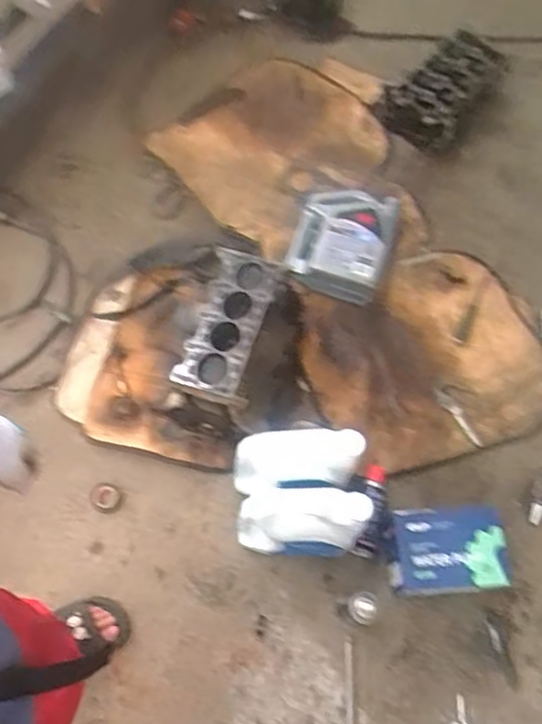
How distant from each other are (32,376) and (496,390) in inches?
42.42

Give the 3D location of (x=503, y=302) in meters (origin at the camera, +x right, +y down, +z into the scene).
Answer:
(0.562, -0.144, 1.597)

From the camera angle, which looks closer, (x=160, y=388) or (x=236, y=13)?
(x=160, y=388)

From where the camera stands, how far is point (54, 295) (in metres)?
1.614

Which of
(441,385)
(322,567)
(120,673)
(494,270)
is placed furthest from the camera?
(494,270)

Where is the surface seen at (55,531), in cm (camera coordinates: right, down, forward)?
(-45.5, 35.7, 135.5)

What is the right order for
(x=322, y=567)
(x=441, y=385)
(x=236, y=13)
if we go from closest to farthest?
(x=322, y=567) → (x=441, y=385) → (x=236, y=13)

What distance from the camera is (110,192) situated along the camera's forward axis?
69.53 inches

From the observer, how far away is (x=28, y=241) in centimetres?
168.4

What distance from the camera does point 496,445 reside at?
1.481m

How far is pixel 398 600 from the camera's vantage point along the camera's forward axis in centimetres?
135.1

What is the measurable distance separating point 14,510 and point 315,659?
0.696 metres

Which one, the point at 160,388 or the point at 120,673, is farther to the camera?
the point at 160,388

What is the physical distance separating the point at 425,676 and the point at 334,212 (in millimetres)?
1070

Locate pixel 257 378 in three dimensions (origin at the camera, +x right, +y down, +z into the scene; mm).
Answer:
(-32, 39, 1490)

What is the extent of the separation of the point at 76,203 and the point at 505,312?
1.126m

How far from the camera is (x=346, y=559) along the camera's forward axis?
54.49 inches

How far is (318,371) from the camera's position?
1.521 metres

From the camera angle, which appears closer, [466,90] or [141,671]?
[141,671]

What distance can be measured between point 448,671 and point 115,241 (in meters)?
1.264

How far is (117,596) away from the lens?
1.322 m

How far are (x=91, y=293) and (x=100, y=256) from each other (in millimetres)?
117

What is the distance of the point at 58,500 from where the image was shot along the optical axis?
1378 millimetres
